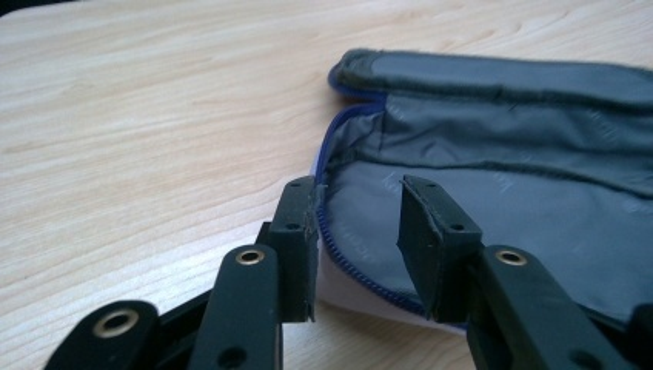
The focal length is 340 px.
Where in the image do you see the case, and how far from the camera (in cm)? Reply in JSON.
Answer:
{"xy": [499, 154], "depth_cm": 19.6}

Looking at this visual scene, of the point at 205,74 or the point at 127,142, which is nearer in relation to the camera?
the point at 127,142

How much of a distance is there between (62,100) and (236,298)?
26.8 centimetres

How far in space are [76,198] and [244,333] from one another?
0.187 metres

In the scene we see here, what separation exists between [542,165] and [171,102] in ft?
0.803

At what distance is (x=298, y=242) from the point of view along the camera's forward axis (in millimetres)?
76

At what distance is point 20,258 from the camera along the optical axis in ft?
0.530

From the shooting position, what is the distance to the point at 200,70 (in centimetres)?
26.7

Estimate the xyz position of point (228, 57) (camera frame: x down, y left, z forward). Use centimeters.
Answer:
(-10.7, 8.2, 28.0)

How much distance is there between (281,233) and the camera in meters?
0.076

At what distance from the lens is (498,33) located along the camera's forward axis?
0.307m

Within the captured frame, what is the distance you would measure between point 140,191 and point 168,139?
0.142 ft

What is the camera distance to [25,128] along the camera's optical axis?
0.729ft

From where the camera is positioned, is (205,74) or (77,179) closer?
(77,179)

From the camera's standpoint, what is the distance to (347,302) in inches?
5.37

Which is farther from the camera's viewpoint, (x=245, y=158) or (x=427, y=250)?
(x=245, y=158)

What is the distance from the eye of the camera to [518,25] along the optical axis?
1.039 ft

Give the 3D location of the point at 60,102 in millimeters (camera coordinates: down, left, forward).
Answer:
(-60, 193, 241)
